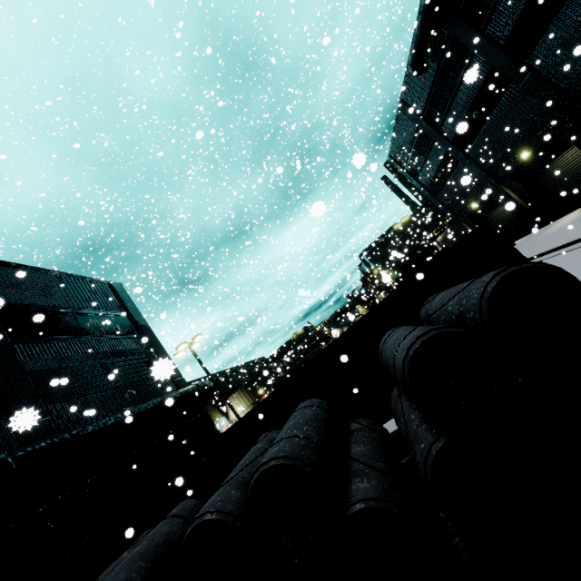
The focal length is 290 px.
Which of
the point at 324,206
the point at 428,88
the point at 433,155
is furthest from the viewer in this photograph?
the point at 433,155

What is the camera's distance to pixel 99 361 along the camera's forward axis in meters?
13.4

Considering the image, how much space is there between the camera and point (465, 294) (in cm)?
303

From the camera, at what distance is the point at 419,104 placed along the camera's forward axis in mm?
23031

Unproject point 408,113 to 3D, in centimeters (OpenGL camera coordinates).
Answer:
(994, 1493, -2456)

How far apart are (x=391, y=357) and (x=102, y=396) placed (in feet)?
43.3

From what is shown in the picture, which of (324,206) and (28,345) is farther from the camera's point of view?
(28,345)

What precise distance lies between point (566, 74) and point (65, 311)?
2644cm

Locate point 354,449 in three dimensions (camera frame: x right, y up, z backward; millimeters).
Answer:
(820, -2042, -3723)

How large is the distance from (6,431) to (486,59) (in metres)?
26.9

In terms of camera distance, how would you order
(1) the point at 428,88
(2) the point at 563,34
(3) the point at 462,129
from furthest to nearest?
(1) the point at 428,88 > (2) the point at 563,34 > (3) the point at 462,129

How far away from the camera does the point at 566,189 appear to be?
18328mm

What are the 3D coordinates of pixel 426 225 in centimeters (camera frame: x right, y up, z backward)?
(3349, 1602, -7169)

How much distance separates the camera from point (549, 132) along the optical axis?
1634 centimetres

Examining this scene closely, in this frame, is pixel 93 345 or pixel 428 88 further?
pixel 428 88

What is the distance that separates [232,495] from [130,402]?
488 inches

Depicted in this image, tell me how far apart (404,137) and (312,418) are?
30.6 metres

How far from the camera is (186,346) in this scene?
21.0 meters

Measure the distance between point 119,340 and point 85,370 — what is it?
10.3 feet

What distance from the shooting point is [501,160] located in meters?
20.4

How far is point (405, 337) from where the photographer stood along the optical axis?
314cm

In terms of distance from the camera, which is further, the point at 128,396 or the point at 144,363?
the point at 144,363

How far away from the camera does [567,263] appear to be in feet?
39.0
